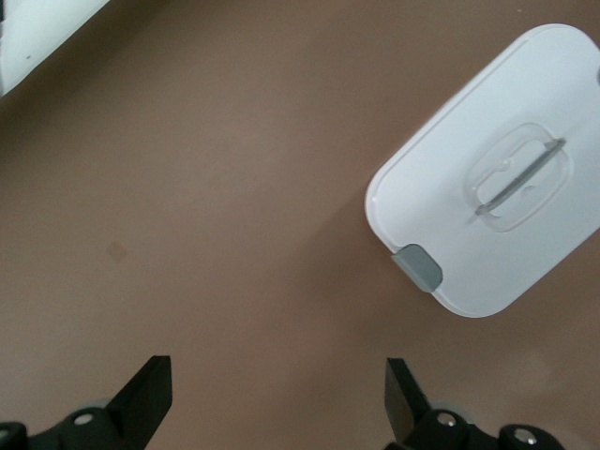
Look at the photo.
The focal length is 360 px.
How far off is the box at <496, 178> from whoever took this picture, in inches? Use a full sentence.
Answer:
In camera coordinates, the box at <496, 178> has a depth of 16.8 inches.
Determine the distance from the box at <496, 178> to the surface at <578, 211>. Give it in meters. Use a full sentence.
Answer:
Measured point to point, the box at <496, 178> and the surface at <578, 211> are 0.113 meters apart.
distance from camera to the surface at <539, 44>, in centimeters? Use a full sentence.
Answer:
The distance from the camera to the surface at <539, 44> is 40.6 centimeters.
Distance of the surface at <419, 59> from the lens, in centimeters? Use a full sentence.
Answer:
Measured from the camera, the surface at <419, 59> is 54.4 centimeters away.
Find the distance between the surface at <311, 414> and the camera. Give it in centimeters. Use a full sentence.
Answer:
Relative to the camera, the surface at <311, 414> sits at a depth of 63.8 centimeters.
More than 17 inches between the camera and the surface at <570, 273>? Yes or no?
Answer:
Yes.
